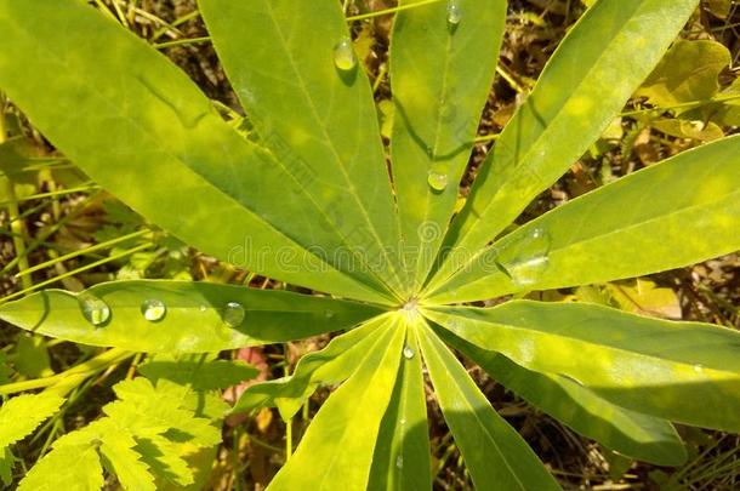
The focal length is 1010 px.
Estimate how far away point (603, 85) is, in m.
0.149
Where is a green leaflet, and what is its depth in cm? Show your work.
Pixel: (581, 409)
Endpoints: (436, 331), (686, 457)
Apparent size = sqrt((686 - 436)^2 + (457 - 331)^2) = 280 px
Physical size: about 4.4 cm
Depth = focal length * physical size / apparent size = 1010 * 4.4 / 280 = 15.9 cm
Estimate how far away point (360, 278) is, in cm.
15.8
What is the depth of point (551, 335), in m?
0.148
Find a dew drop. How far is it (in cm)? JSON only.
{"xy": [525, 258], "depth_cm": 15.6}
